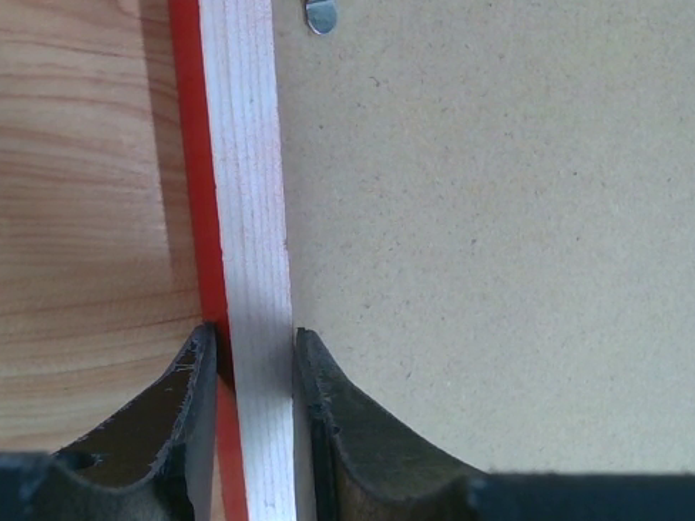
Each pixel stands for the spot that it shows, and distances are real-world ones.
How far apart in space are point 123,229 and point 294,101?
0.049m

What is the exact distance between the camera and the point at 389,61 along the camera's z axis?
154mm

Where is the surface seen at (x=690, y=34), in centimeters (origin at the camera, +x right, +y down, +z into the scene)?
(10.4, -7.0, 20.5)

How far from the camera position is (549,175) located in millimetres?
190

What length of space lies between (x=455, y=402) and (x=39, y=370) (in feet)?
0.399

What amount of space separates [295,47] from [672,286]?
0.168 metres

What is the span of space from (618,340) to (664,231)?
4.0 centimetres

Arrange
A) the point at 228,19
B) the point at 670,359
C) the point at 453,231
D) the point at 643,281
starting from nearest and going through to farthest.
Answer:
the point at 228,19, the point at 453,231, the point at 643,281, the point at 670,359

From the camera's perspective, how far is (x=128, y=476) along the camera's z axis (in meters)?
0.065

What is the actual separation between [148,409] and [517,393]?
14.6 cm

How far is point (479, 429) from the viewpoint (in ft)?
0.667

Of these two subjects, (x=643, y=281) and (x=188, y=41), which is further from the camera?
(x=643, y=281)

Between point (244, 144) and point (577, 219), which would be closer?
point (244, 144)

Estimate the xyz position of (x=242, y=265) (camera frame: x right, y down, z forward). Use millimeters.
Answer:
(-22, 1, 129)

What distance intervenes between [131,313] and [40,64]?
59 mm

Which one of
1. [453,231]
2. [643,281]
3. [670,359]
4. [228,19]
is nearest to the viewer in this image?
[228,19]

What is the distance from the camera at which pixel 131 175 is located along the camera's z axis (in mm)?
134

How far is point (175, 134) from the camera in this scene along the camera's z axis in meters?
0.137

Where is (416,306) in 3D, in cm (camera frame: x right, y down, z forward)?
(1.9, 1.3, 17.8)

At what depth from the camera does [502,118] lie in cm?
17.6

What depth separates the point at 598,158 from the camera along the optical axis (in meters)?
0.199

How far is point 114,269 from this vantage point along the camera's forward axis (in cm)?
13.7

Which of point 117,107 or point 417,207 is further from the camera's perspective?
point 417,207
